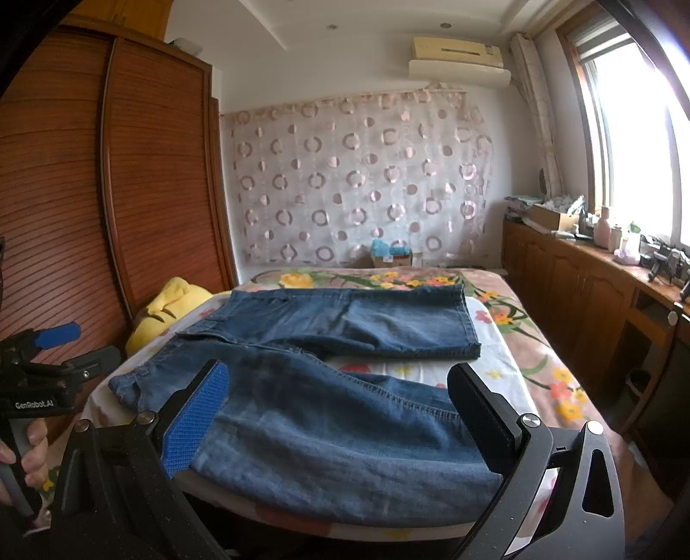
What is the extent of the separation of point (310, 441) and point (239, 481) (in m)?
0.083

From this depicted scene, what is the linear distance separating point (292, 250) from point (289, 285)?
957 millimetres

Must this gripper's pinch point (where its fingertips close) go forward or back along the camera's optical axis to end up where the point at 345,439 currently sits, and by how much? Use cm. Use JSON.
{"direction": "forward", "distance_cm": 11.5}

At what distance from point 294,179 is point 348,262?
2.803ft

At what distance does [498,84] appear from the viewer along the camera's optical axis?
142.0 cm

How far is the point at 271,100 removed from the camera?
1.868 m

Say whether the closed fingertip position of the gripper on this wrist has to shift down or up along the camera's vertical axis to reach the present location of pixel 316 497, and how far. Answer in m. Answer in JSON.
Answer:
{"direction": "down", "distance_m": 0.141}

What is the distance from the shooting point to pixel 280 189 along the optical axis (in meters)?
2.137

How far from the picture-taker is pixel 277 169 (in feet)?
6.814

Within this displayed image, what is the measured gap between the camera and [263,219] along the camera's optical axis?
89.03 inches

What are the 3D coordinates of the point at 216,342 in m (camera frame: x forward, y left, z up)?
(0.382, 0.190, -0.090)

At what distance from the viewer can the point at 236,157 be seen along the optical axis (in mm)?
2075

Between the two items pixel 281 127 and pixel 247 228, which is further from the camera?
pixel 247 228

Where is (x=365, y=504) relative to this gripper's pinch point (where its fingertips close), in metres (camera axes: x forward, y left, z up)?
(0.027, -0.021, -0.138)

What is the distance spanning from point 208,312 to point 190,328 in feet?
0.407

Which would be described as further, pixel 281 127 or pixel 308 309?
pixel 281 127

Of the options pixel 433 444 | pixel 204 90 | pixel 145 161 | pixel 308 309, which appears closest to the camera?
pixel 433 444

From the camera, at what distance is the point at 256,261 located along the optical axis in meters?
2.419

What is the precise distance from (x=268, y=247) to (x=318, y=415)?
87.43 inches

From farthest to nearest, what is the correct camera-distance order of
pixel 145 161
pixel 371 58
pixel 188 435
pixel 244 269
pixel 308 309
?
pixel 244 269, pixel 371 58, pixel 145 161, pixel 308 309, pixel 188 435

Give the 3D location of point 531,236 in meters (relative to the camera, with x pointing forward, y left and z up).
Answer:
(1.487, -1.366, 0.344)

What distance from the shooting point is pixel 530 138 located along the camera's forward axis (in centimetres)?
160.0

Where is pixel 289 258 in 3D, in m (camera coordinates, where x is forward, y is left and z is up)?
(2.354, 0.429, 0.244)

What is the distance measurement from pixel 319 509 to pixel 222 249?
147.8 centimetres

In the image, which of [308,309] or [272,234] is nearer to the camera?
[308,309]

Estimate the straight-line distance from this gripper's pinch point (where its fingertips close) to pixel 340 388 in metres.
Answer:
0.171

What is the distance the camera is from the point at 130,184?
2.417ft
